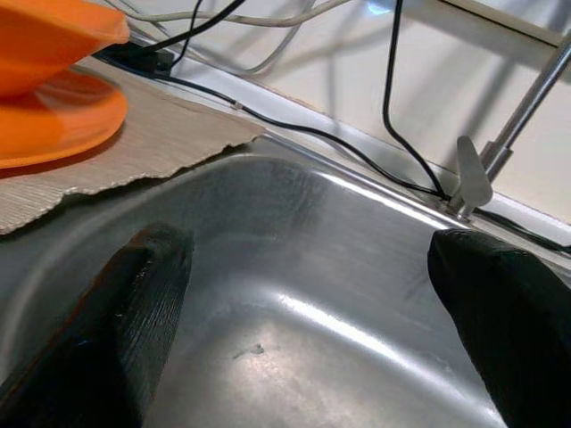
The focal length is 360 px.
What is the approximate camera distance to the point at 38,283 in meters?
0.120

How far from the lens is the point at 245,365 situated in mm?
351

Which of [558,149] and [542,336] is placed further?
[558,149]

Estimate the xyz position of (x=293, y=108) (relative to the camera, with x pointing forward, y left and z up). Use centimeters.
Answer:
(47.2, -1.1, 13.4)

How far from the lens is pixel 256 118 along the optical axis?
1.524 ft

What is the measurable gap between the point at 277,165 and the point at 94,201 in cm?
22.2

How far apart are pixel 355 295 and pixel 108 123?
322 millimetres

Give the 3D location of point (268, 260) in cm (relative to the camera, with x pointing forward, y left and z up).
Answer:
(41.2, 1.9, -6.0)

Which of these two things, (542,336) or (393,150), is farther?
(393,150)

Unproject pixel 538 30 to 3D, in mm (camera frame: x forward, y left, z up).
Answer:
(371, -265, 187)

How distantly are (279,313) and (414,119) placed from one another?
0.294 meters

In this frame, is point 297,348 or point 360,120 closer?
point 297,348

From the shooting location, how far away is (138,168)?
0.603 feet

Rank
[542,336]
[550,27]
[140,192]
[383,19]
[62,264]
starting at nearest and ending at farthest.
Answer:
1. [542,336]
2. [62,264]
3. [140,192]
4. [550,27]
5. [383,19]

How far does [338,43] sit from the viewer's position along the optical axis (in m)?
0.440

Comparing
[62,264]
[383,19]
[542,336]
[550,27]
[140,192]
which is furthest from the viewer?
[383,19]

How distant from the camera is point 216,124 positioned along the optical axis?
0.326 meters

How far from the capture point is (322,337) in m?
0.419

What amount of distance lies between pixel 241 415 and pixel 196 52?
438mm

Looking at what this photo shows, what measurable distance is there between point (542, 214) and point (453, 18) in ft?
0.872

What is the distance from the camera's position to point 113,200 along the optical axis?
0.163 m

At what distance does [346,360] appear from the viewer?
0.405 metres

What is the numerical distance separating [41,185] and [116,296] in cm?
10.0
